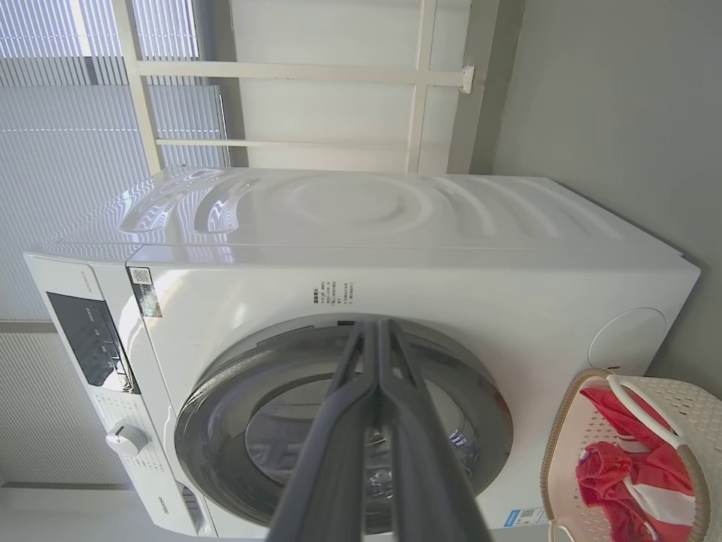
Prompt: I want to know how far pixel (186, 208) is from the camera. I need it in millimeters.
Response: around 536 millimeters

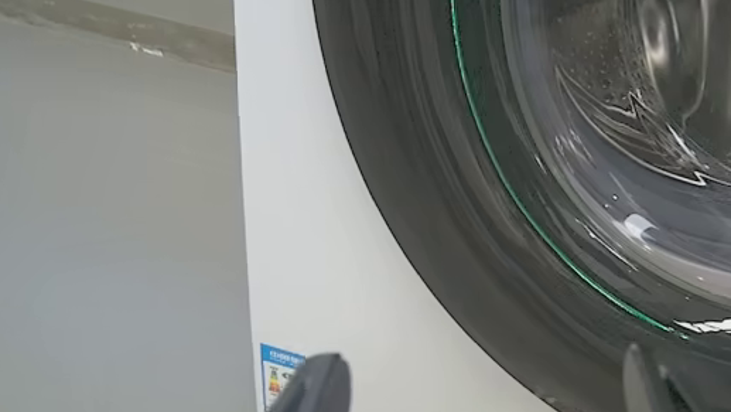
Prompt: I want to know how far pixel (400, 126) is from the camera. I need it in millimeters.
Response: around 362 millimeters

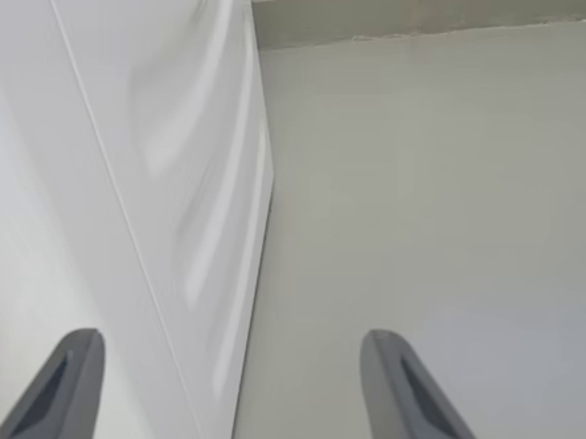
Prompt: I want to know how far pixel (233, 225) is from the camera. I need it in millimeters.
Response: around 462 millimeters

